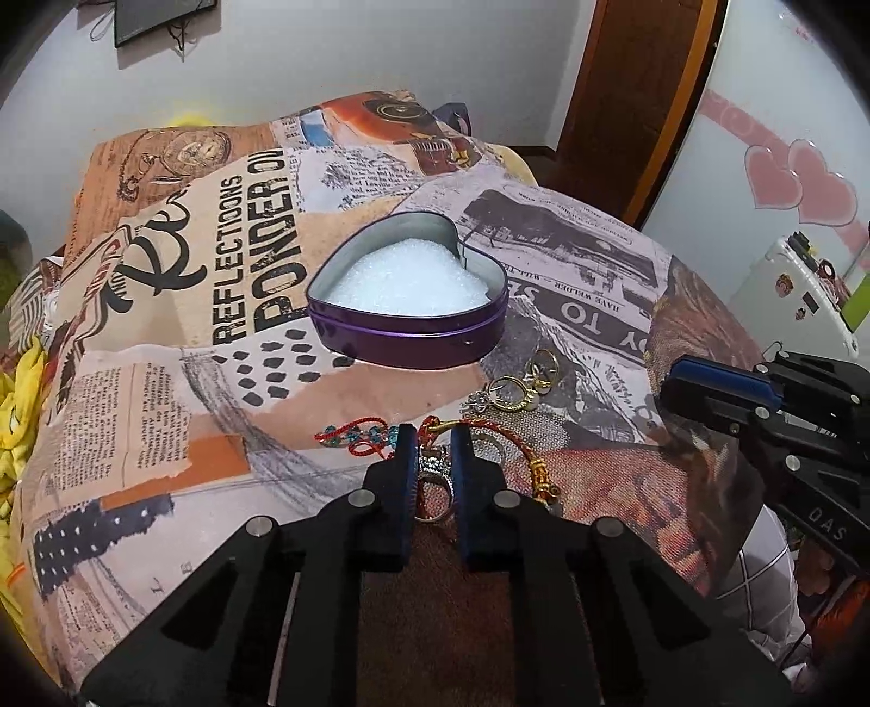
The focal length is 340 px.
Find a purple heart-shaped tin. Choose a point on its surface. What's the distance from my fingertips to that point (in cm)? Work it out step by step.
Where the fingertips would meet: pixel (435, 438), depth ~ 13.1 cm
Purple heart-shaped tin: pixel (412, 339), depth ~ 15.1 cm
Ahead = object depth - fingertip depth = 15.1 - 13.1 = 2.0 cm
Right of the fingertips ~ -1.0 cm
Down from the fingertips ~ -4.0 cm
Straight-line distance = sqrt(ahead**2 + right**2 + down**2) = sqrt(2.0**2 + (-1.0)**2 + (-4.0)**2) = 4.6 cm
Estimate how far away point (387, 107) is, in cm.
57.5
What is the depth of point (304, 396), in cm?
15.4
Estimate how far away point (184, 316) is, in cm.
17.3
